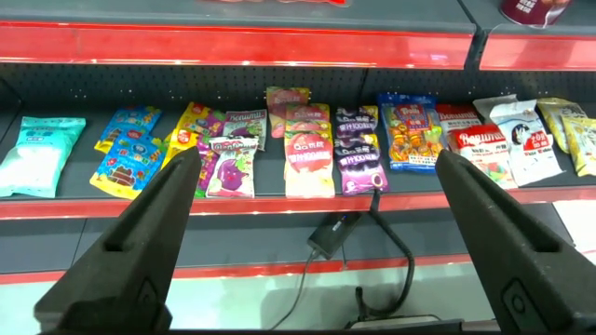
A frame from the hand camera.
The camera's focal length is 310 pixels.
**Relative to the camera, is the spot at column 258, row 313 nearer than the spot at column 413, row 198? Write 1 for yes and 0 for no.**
0

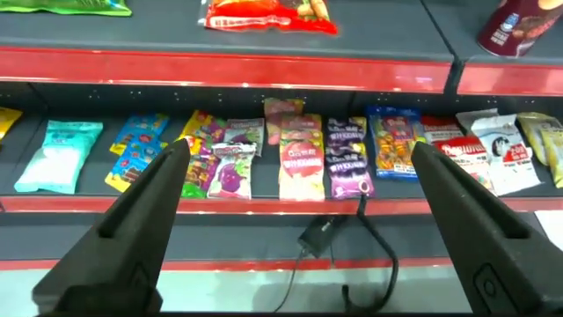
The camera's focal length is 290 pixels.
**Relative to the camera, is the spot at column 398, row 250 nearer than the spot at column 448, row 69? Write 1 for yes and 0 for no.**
0

